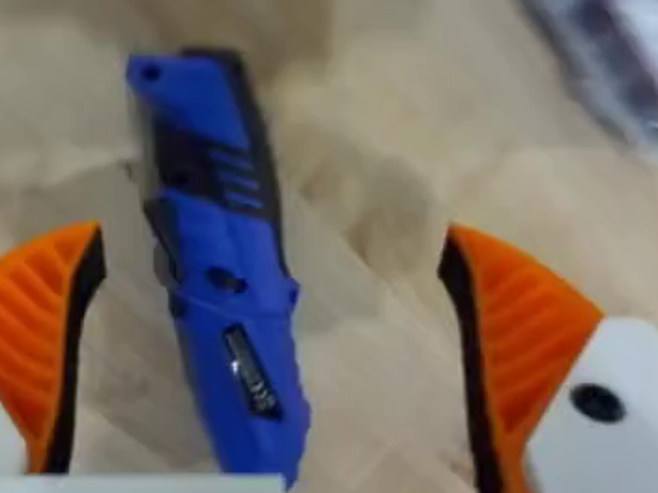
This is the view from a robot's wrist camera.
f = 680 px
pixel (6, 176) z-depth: 260 millimeters
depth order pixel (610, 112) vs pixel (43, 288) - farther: pixel (610, 112)
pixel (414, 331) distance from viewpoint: 357 millimeters
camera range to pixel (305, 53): 282 millimeters
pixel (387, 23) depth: 289 millimeters
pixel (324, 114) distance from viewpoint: 296 millimeters
